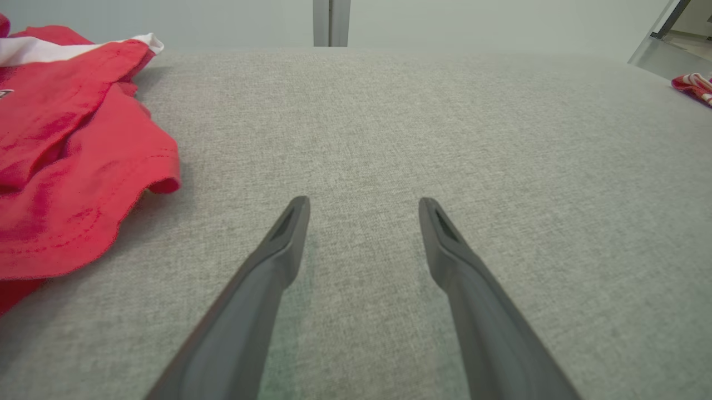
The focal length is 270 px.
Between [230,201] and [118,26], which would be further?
[118,26]

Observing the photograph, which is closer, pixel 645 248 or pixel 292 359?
pixel 292 359

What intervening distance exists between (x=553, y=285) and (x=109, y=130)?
0.204 m

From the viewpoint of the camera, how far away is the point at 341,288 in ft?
0.338

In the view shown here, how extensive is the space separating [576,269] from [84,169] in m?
0.213

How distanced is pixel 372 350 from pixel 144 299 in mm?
82

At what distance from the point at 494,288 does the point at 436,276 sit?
0.066 ft

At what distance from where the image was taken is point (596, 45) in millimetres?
781

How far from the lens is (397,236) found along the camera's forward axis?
121mm

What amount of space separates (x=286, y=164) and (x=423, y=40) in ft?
2.093

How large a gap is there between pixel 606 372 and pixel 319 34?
2.143 ft

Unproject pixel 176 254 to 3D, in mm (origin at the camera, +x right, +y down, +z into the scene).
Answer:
(-71, 25, 105)

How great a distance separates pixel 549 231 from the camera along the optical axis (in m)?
0.132

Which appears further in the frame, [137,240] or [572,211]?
[572,211]

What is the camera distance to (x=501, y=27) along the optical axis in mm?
672

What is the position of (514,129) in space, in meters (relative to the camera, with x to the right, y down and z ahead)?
(0.114, -0.044, 0.194)

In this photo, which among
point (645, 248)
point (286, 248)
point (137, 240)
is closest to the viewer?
point (286, 248)

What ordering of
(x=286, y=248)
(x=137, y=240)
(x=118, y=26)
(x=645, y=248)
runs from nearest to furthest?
(x=286, y=248) → (x=137, y=240) → (x=645, y=248) → (x=118, y=26)

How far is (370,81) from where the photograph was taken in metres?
0.228

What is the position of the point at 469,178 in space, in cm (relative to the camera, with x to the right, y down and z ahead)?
(6.3, -0.7, 15.1)

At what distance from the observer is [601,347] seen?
9.9 cm

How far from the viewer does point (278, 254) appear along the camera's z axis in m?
0.076

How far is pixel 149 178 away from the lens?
0.331 feet
